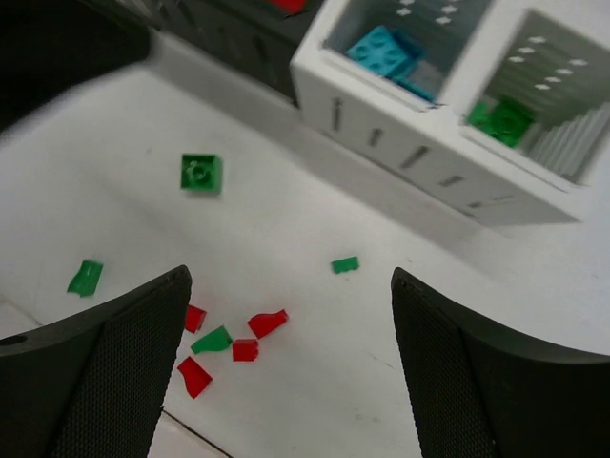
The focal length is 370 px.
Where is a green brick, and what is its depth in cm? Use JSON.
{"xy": [202, 169], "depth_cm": 33.4}
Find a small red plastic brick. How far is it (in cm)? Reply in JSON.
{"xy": [263, 323], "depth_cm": 33.6}
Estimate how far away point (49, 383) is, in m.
0.068
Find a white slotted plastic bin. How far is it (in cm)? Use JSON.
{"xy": [543, 180], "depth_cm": 20.6}
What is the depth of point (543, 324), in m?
0.332
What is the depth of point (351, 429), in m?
0.345
